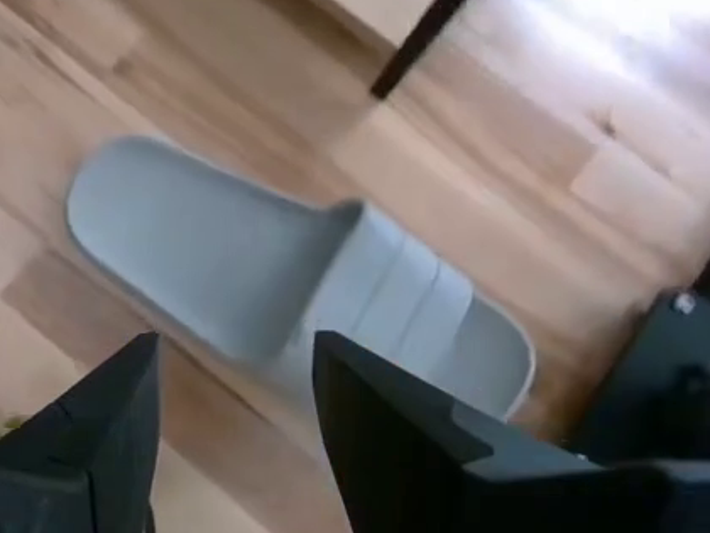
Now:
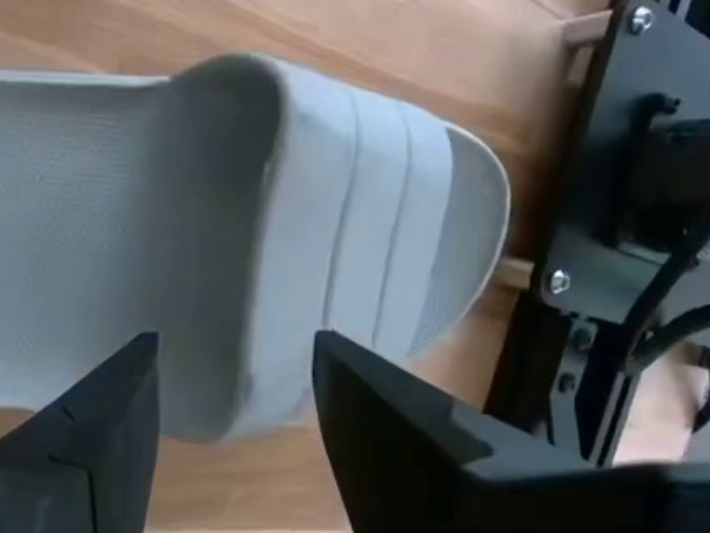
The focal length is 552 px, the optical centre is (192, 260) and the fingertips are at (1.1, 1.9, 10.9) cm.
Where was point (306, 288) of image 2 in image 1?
[342, 313]
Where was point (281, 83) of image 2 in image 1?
[364, 209]
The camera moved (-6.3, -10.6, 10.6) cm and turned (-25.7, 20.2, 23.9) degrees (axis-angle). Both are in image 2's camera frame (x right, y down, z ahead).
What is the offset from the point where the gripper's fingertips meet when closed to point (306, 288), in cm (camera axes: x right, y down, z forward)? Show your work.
Same point in image 1: (342, 313)
Lens distortion: small
Corrected for the turn = (342, 313) rotated by (25.7, -20.2, -23.9) degrees = (104, 36)
Disparity in y = 36 − 288 = -252 px
Pixels from centre = 36 − 260 = -224 px
Depth = (focal length × move down − pixels from centre × move ahead) / disparity = (552 × (-10.6) − (-224) × 10.6) / (-252) = (-5851.2 − (-2374.4)) / (-252) = -3476.8 / (-252) = 13.8 cm
Right of the camera = (x − centre x) × depth / focal length = (306 − 192) × 13.8 / 552 = 2.9 cm
Down from the camera = (y − centre y) × depth / focal length = (288 − 260) × 13.8 / 552 = 0.7 cm
From the fingertips = (right, down, depth) − fingertips = (2.9, 0.7, 13.8) − (1.1, 1.9, 10.9) = (1.8, -1.2, 2.9) cm
Between the fingers? no
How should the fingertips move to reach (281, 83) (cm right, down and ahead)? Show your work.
Same point in image 1: (364, 209)
Lens distortion: small
Corrected for the turn = (364, 209) rotated by (25.7, -20.2, -23.9) degrees = (81, -95)
Disparity in x = 81 − 281 = -200 px
Pixels from centre = 81 − 192 = -111 px
Depth = (focal length × move right − pixels from centre × move ahead) / disparity = (552 × (-6.3) − (-111) × 10.6) / (-200) = (-3477.6 − (-1176.6)) / (-200) = -2301 / (-200) = 11.5 cm
Right of the camera = (x − centre x) × depth / focal length = (281 − 192) × 11.5 / 552 = 1.9 cm
Down from the camera = (y − centre y) × depth / focal length = (83 − 260) × 11.5 / 552 = -3.7 cm
From the fingertips = (right, down, depth) − fingertips = (1.9, -3.7, 11.5) − (1.1, 1.9, 10.9) = (0.8, -5.6, 0.6) cm
Between the fingers? no
